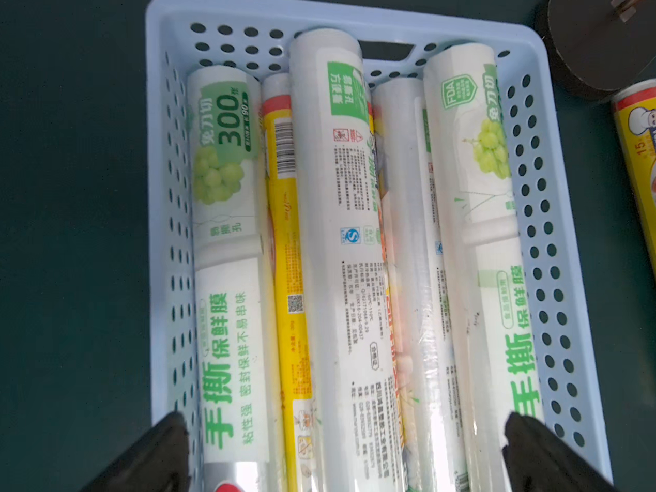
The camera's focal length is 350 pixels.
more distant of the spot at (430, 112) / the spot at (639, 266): The spot at (639, 266).
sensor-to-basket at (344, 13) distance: 20.6cm.
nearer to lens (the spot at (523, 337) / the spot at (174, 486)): The spot at (174, 486).
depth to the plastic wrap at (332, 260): 18.9cm.
